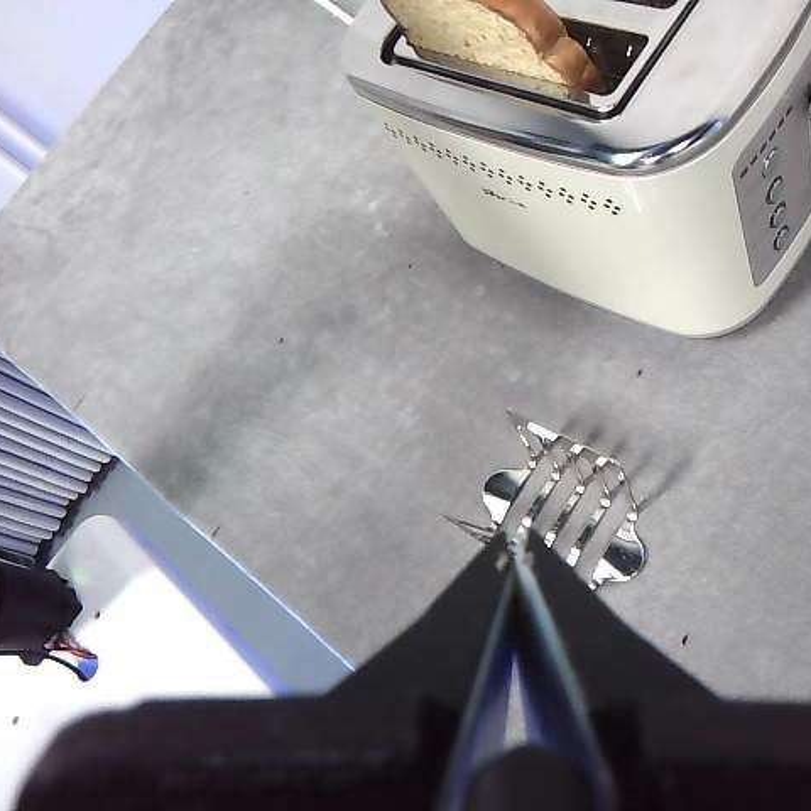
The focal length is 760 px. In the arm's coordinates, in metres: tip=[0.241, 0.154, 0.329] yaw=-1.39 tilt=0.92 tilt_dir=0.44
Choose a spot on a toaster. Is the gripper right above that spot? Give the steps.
Toaster: pixel (663, 195)
Going straight down, the gripper lands at: (712, 749)
Offset right in the image ≈ 0.019 m, after correcting for the viewing angle (in raw pixels, the point is left of the landing spot)
Offset up in the image ≈ 0.210 m
Image right, in the arm's axes = (cos(yaw), sin(yaw)) = (cos(-1.39), sin(-1.39)) = (0.180, -0.984)
Image up, in the arm's axes = (-sin(yaw), cos(yaw)) = (0.984, 0.180)
Move = offset right · image right + offset up · image up = 0.019 · (0.180, -0.984) + 0.210 · (0.984, 0.180) = (0.210, 0.019) m
Goal = tip + move = (0.241, 0.154) + (0.210, 0.019) = (0.451, 0.173) m
Distance to move = √(0.210² + 0.019²) = 0.211 m
Lined up (within 0.02 m)? 0.211 ≥ 0.02, so no
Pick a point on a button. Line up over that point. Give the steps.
Button: pixel (771, 161)
Going straight down, the gripper lands at: (712, 749)
Offset right in the image ≈ 0.068 m
Offset up in the image ≈ 0.240 m
Image right, in the arm's axes = (cos(yaw), sin(yaw)) = (cos(-1.39), sin(-1.39)) = (0.180, -0.984)
Image up, in the arm's axes = (-sin(yaw), cos(yaw)) = (0.984, 0.180)
Move = offset right · image right + offset up · image up = 0.068 · (0.180, -0.984) + 0.240 · (0.984, 0.180) = (0.248, -0.024) m
Goal = tip + move = (0.241, 0.154) + (0.248, -0.024) = (0.489, 0.130) m
Distance to move = √(0.248² + (-0.024)²) = 0.249 m
Lined up before moving (within 0.02 m)? 0.249 ≥ 0.02, so no
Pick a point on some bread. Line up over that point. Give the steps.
Bread: pixel (521, 38)
Going straight down, the gripper lands at: (712, 749)
Offset right in the image ≈ -0.030 m
Offset up in the image ≈ 0.270 m
Image right, in the arm's axes = (cos(yaw), sin(yaw)) = (cos(-1.39), sin(-1.39)) = (0.180, -0.984)
Image up, in the arm's axes = (-sin(yaw), cos(yaw)) = (0.984, 0.180)
Move = offset right · image right + offset up · image up = -0.030 · (0.180, -0.984) + 0.270 · (0.984, 0.180) = (0.260, 0.078) m
Goal = tip + move = (0.241, 0.154) + (0.260, 0.078) = (0.501, 0.232) m
Distance to move = √(0.260² + 0.078²) = 0.271 m
Lined up before moving (within 0.02 m)? 0.271 ≥ 0.02, so no
